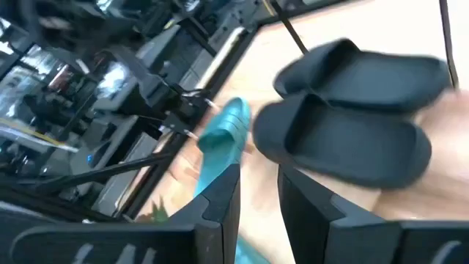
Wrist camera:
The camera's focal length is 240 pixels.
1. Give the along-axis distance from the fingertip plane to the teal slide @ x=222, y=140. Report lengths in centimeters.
Approx. 36.1 centimeters
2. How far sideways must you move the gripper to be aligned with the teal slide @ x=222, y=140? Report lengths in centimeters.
Left by 4.6 centimeters
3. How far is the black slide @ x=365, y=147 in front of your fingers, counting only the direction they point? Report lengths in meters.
Approx. 0.129 meters
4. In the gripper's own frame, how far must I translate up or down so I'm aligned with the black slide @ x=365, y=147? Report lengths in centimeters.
Down by 4.6 centimeters
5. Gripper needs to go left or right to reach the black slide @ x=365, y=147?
Right
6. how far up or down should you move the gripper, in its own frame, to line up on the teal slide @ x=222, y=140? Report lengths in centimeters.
Down by 13.4 centimeters
